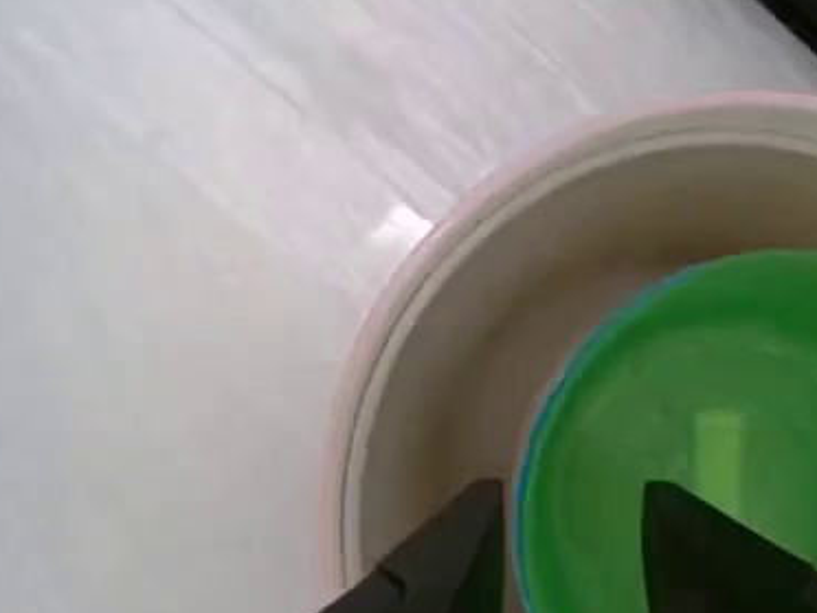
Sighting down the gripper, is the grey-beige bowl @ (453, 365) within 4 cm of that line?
yes
